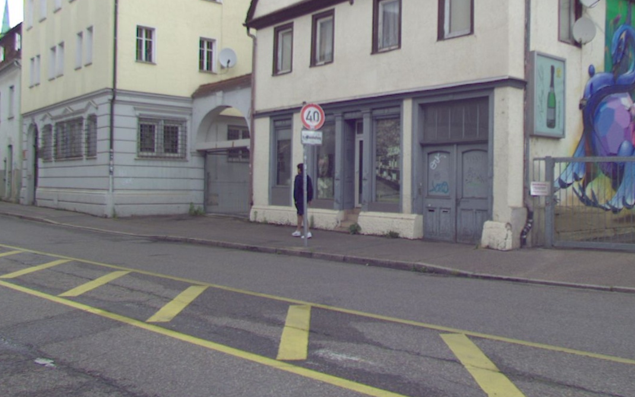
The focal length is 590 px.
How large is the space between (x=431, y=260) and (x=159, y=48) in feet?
51.2

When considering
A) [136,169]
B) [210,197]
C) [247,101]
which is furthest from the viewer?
[210,197]

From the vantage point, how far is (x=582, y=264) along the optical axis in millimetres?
10481

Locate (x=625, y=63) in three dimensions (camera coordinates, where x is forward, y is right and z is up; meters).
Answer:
(15.63, 8.48, 3.62)

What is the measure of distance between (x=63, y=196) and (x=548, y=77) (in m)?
20.0

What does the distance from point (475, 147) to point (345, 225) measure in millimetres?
4647

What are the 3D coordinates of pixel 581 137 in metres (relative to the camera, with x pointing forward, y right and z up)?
(14.26, 6.59, 1.47)

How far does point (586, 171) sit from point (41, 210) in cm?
2087

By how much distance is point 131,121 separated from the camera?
73.3 feet

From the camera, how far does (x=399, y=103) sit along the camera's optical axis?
15107 mm

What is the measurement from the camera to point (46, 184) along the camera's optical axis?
27484 millimetres

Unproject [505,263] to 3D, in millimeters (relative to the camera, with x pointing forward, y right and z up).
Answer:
(10862, 3514, -1170)

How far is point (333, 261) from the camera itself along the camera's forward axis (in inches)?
452

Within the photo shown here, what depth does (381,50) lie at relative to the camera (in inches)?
610

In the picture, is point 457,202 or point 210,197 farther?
point 210,197

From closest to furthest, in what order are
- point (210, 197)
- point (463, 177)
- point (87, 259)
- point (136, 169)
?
1. point (87, 259)
2. point (463, 177)
3. point (136, 169)
4. point (210, 197)

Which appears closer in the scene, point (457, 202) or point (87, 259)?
point (87, 259)

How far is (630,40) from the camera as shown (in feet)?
51.8

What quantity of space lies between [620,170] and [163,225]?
44.6 ft

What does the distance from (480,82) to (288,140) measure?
25.0 ft

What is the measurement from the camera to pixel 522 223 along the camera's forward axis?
12.7 metres

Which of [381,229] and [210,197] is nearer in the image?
[381,229]

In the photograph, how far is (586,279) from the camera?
9.18 metres
